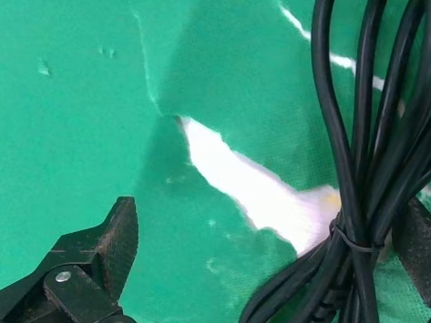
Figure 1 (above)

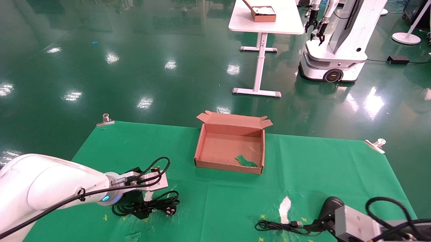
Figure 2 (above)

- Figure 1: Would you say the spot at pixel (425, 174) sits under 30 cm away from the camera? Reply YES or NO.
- YES
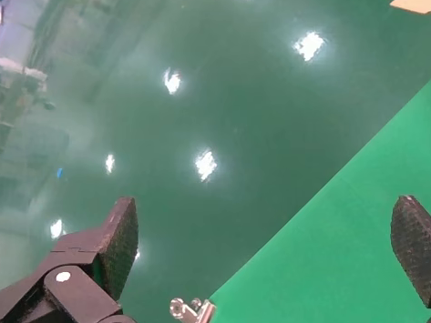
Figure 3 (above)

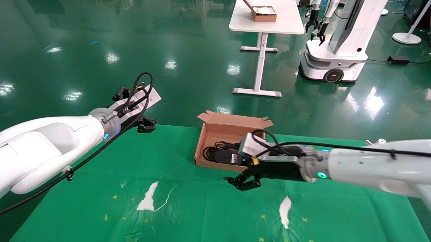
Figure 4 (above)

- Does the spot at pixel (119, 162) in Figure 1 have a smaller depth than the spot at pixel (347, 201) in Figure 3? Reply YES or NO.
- YES
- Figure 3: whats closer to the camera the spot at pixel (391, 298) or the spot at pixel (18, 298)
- the spot at pixel (18, 298)
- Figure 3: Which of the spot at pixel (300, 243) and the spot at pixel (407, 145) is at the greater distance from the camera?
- the spot at pixel (300, 243)
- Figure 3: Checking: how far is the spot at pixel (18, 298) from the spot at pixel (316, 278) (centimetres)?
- 32.7 cm
